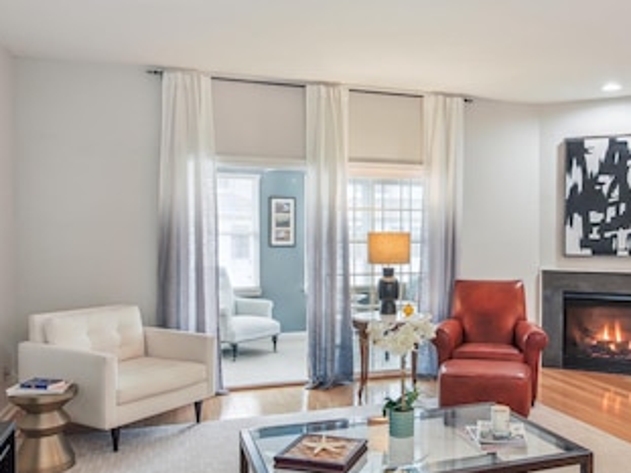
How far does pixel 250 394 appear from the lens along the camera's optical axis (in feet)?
16.2

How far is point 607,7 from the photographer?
3.19 metres

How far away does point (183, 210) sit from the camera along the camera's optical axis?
4849 mm

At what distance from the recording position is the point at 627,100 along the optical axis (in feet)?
17.1

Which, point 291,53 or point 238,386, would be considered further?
point 238,386

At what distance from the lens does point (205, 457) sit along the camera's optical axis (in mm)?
3498

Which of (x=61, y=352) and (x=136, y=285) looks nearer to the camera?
(x=61, y=352)

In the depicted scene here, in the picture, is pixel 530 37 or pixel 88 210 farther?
pixel 88 210

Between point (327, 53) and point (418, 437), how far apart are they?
2.82 metres

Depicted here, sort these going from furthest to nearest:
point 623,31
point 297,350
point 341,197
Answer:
point 297,350, point 341,197, point 623,31

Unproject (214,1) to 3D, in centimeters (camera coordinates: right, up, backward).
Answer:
(-55, 134, -338)

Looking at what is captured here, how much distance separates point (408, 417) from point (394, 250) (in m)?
2.25

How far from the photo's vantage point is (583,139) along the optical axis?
17.7 ft

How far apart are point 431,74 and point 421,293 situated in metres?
2.00

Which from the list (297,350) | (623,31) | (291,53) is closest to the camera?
(623,31)

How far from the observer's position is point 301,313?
7358mm

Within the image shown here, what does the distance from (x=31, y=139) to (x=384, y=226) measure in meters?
3.00

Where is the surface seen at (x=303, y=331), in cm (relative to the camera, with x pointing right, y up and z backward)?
(-11, -121, -743)

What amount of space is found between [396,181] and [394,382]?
1.89 metres

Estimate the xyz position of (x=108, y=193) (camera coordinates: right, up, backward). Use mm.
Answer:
(-1616, 339, -4852)

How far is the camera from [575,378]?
507 cm

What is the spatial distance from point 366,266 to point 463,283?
1049 millimetres

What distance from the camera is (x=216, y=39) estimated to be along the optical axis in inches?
160
